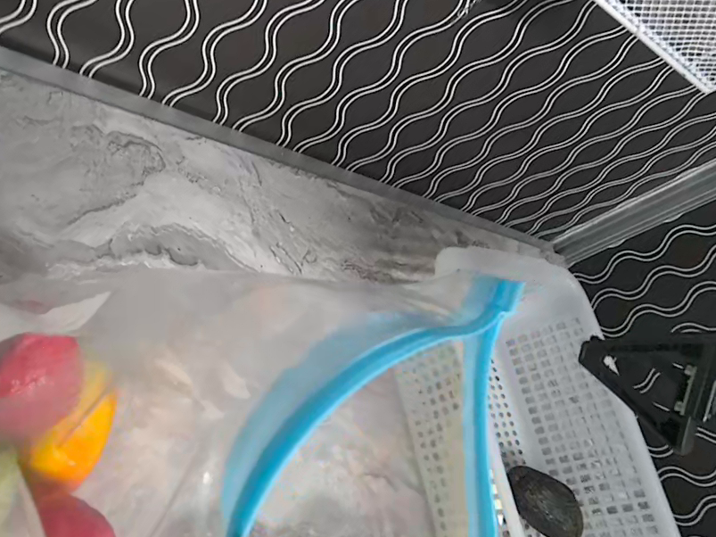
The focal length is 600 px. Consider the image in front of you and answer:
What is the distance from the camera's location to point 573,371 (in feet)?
2.306

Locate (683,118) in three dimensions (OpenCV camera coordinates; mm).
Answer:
(377, -169, 812)

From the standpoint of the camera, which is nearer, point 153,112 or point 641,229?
point 153,112

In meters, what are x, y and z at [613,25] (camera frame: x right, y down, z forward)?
(0.237, -0.219, 0.638)

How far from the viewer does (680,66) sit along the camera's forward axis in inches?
18.45

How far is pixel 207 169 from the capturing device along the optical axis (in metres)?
0.528

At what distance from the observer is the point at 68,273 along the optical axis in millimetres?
390

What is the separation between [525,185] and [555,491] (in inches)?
15.20

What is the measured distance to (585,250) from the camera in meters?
1.041

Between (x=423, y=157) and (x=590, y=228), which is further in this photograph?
(x=590, y=228)

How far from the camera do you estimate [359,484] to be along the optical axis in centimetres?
51.9

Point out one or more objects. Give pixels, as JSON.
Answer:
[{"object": "zipper", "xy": [314, 419]}]

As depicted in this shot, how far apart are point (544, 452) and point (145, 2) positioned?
1.922 ft

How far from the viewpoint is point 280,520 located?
44.4cm

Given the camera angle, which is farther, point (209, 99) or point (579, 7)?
point (579, 7)

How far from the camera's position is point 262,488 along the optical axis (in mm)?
104

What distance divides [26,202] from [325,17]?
293 millimetres

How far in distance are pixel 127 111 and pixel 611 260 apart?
0.796 meters
